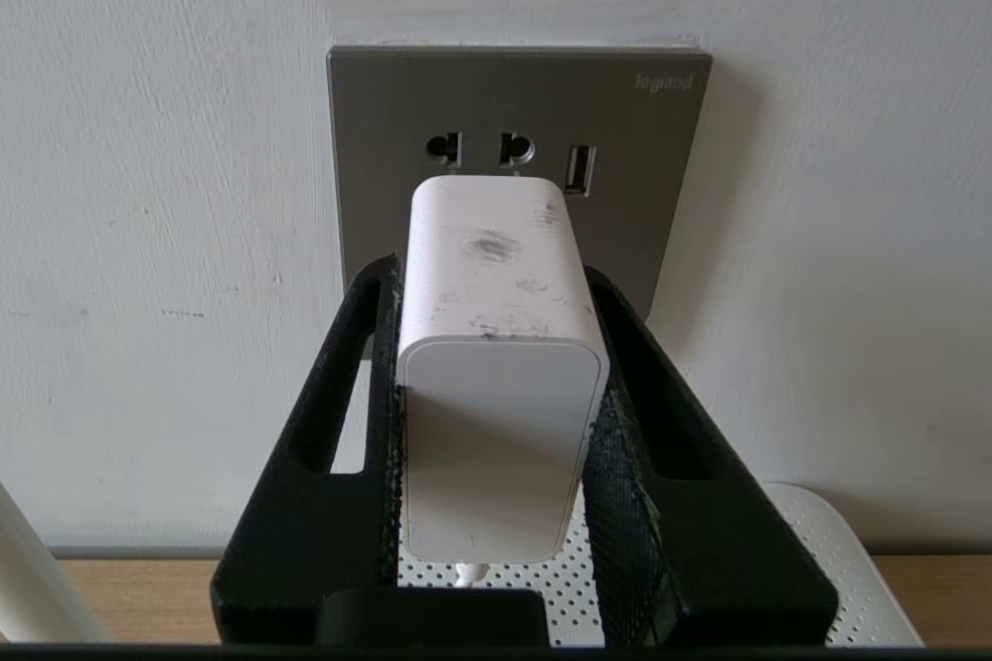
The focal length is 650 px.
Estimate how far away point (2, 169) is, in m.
0.16
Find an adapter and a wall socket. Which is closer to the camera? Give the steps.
Adapter: pixel (498, 369), depth ≈ 9.3 cm
Wall socket: pixel (518, 109), depth ≈ 14.9 cm
Compare the depths: 9.3 < 14.9
Answer: adapter
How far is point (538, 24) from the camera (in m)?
0.14
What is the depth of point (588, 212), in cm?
16.5
